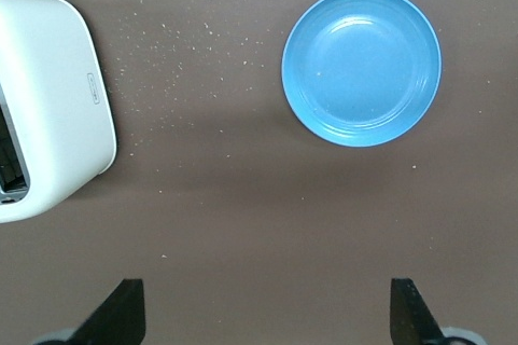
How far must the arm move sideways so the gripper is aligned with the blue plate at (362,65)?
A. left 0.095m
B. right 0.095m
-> B. right 0.095m
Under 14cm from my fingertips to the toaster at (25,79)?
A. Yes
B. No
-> B. No
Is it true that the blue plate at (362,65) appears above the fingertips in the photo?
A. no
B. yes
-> B. yes
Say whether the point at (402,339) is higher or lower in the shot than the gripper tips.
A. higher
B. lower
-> B. lower
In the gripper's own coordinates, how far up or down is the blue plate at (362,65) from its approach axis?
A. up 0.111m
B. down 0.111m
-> A. up 0.111m
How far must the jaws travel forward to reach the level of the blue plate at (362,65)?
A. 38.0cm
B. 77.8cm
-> A. 38.0cm
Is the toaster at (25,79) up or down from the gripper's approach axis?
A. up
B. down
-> A. up
